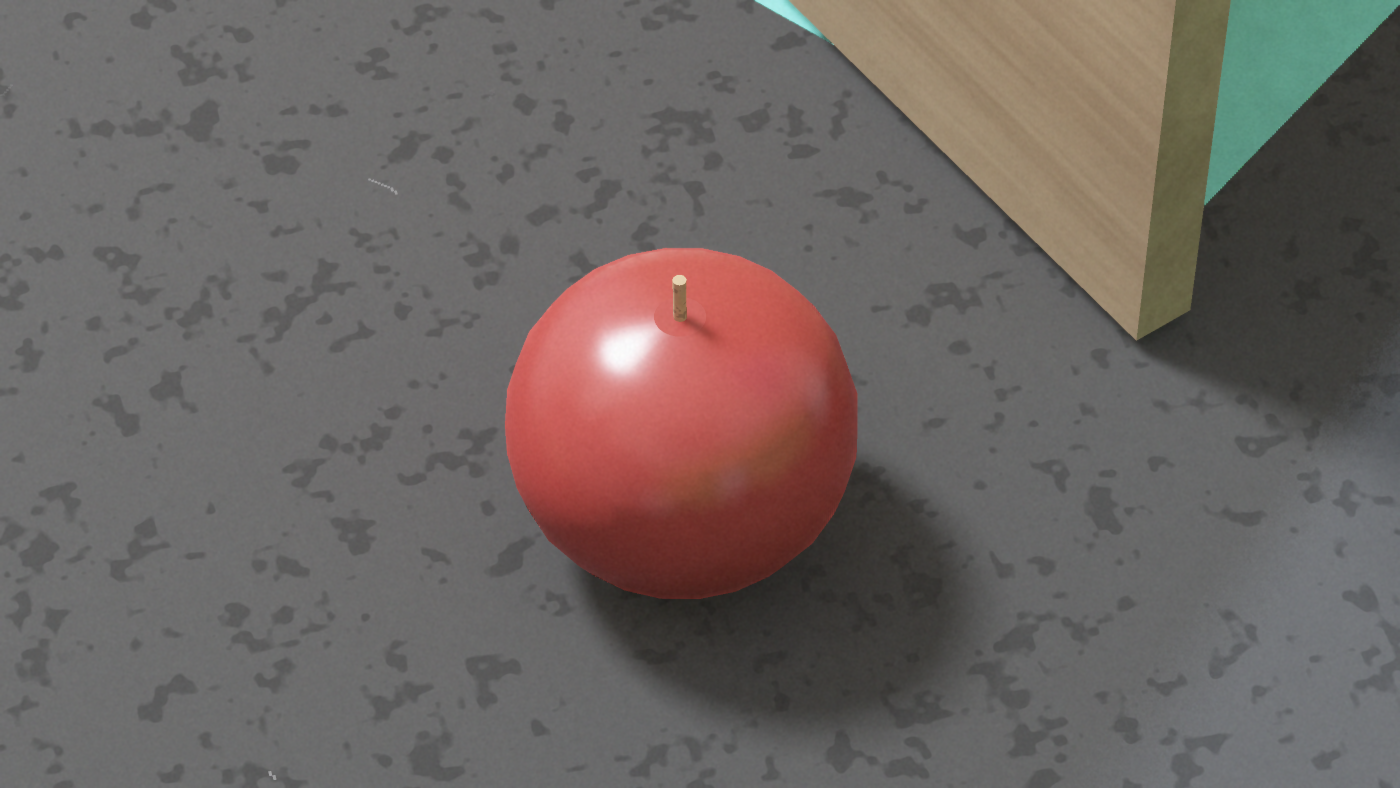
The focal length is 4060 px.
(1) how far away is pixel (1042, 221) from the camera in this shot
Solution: 82 cm
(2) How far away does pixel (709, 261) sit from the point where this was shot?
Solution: 76 cm
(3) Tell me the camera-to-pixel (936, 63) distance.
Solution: 83 cm
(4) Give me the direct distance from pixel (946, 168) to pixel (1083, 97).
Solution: 7 cm
